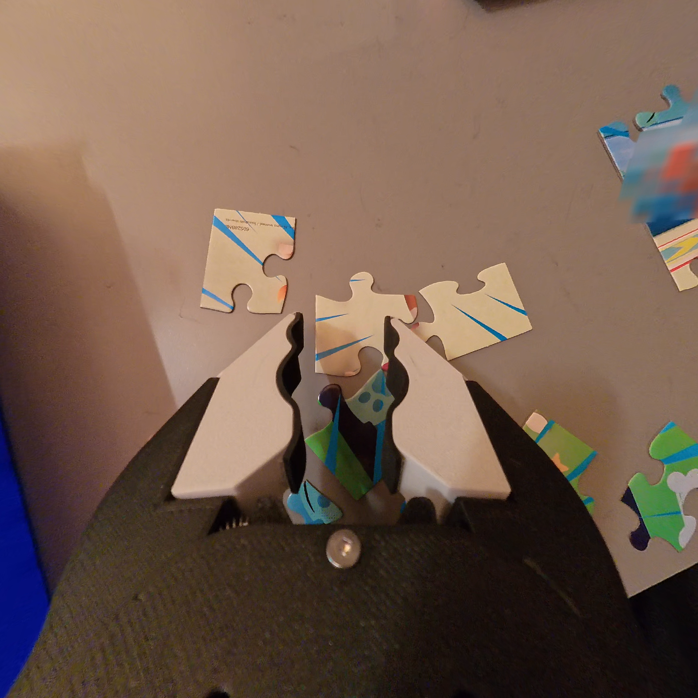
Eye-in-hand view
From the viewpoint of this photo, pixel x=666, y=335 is 0.18m away.
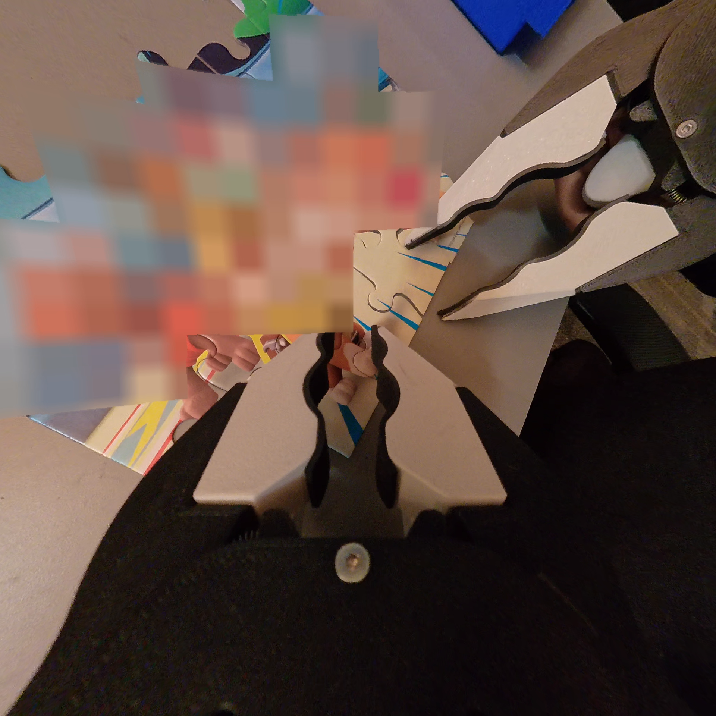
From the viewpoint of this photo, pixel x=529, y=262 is 0.15m away.
